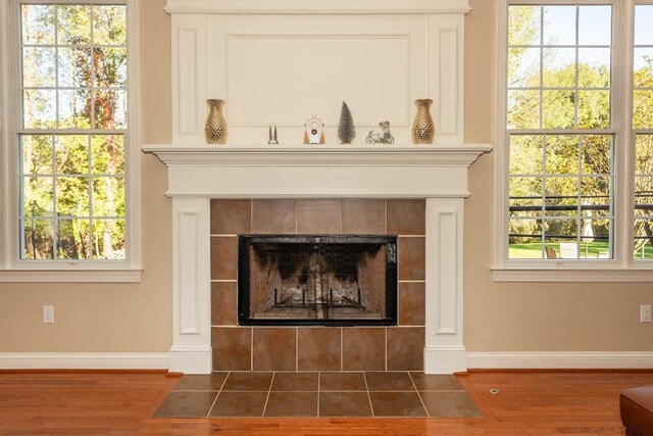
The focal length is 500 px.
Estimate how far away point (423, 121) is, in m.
3.332
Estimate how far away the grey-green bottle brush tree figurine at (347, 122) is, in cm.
338.1
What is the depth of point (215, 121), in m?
3.328
